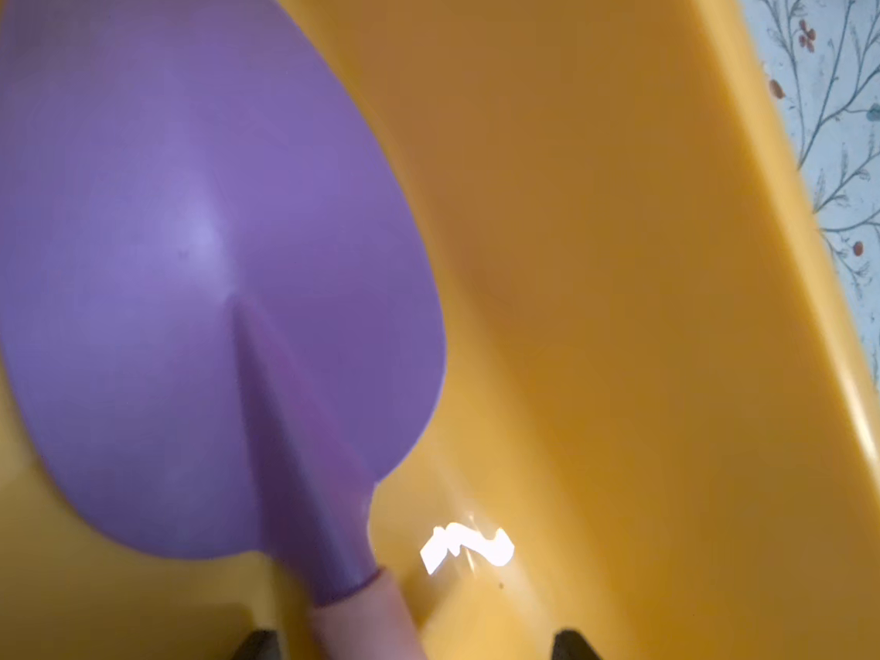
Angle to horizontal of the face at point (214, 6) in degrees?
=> 5
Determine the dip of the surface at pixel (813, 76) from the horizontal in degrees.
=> 0
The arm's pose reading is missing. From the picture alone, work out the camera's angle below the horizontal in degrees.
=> 60
